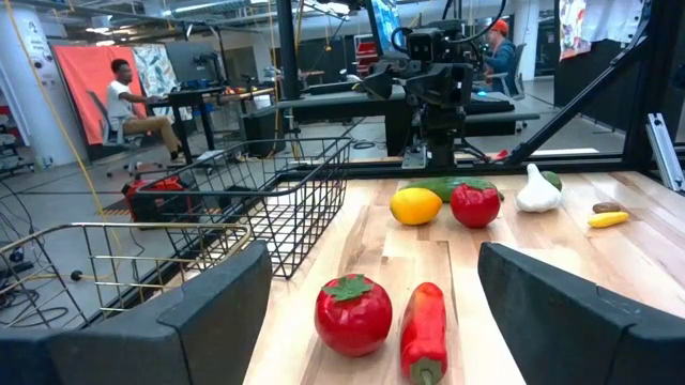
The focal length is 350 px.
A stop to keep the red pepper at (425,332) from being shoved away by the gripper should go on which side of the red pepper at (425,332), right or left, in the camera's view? right
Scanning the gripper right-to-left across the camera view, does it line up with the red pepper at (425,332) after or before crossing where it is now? before
